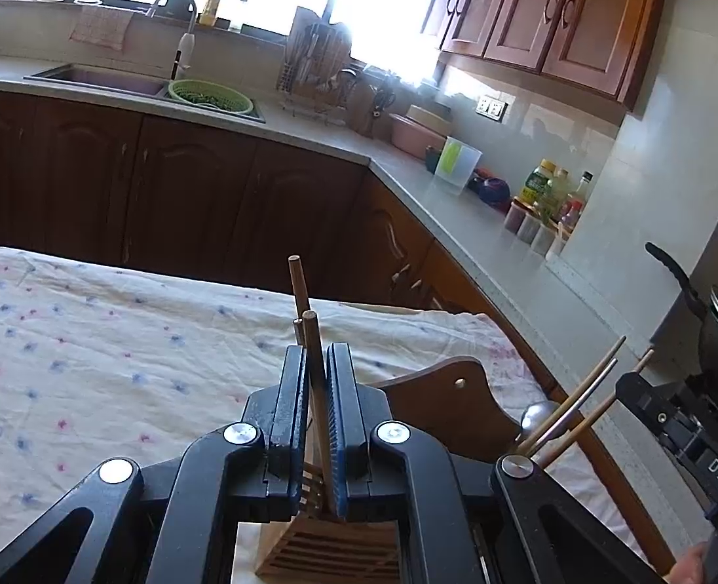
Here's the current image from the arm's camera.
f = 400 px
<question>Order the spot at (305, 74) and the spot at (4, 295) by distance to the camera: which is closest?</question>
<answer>Pretty sure it's the spot at (4, 295).</answer>
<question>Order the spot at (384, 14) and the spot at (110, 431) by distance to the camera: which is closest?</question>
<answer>Pretty sure it's the spot at (110, 431).</answer>
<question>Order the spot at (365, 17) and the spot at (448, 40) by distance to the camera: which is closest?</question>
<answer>Pretty sure it's the spot at (448, 40).</answer>
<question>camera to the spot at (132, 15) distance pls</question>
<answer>The spot at (132, 15) sits about 3.6ft away.</answer>
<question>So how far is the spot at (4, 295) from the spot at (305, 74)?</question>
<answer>Straight line: 4.3ft.</answer>
